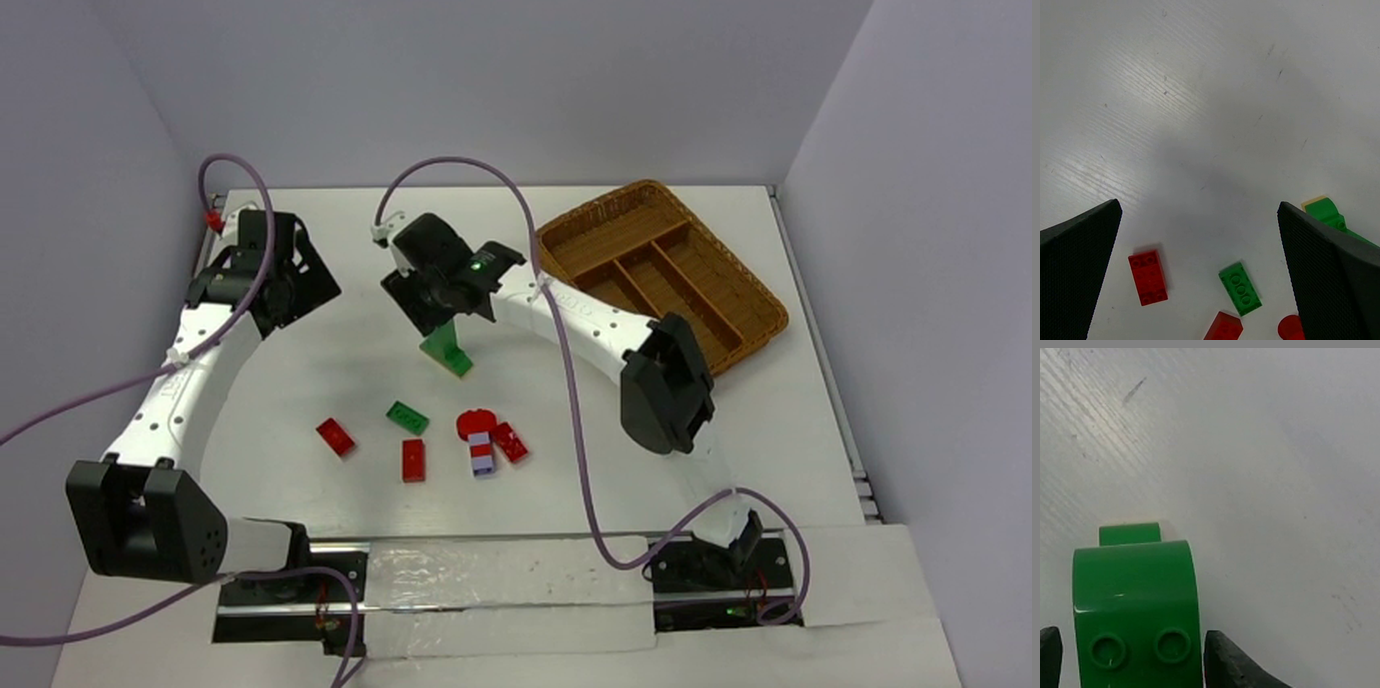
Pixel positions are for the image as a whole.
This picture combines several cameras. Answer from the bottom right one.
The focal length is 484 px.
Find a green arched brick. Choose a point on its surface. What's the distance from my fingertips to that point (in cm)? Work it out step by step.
Where the fingertips would meet: pixel (1130, 640), depth ≈ 14.9 cm
Green arched brick: pixel (1136, 638), depth ≈ 13.9 cm
Forward = object depth - fingertip depth = 13.9 - 14.9 = -1.0 cm
Right of the fingertips ≈ 0.2 cm
Down from the fingertips ≈ -0.2 cm
Distance = sqrt(forward^2 + right^2 + down^2) = sqrt((-1.0)^2 + 0.2^2 + (-0.2)^2) = 1.0 cm
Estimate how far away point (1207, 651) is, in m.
0.14
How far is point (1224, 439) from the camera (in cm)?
26.2
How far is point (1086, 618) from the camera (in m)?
0.14
